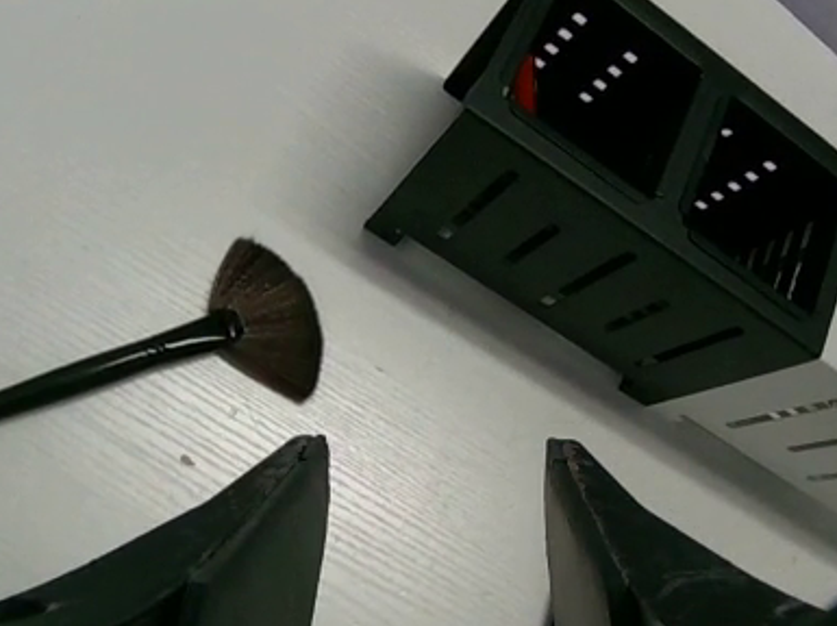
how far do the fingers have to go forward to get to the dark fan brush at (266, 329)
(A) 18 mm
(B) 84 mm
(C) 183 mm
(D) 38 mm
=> C
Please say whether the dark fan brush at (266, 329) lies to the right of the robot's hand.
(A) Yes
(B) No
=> B
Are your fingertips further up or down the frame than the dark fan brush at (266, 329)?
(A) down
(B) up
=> A
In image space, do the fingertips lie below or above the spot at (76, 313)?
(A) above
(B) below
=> B
